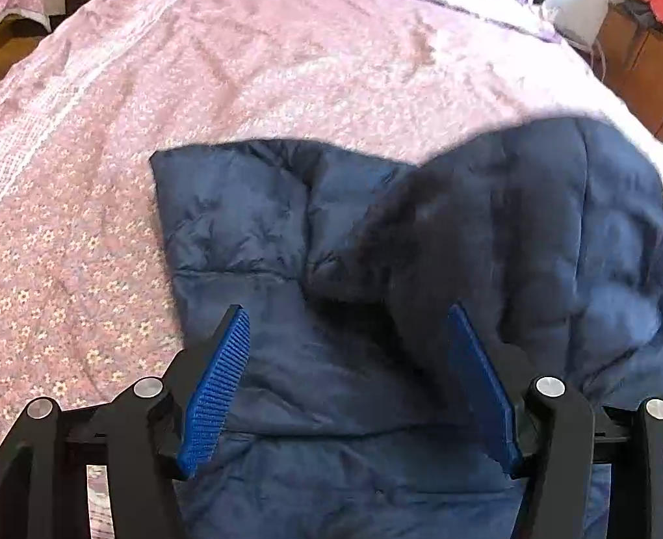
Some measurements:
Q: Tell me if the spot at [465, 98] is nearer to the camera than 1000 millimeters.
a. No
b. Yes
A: b. Yes
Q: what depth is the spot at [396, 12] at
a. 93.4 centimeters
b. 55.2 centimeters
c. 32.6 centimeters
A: a. 93.4 centimeters
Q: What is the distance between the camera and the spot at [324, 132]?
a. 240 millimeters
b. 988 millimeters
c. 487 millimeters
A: c. 487 millimeters
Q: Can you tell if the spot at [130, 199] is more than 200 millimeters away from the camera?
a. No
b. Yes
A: b. Yes
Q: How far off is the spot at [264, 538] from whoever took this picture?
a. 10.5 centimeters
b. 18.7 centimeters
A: b. 18.7 centimeters
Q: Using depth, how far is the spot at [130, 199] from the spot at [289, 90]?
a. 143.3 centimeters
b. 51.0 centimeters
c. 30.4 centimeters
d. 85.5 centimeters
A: c. 30.4 centimeters
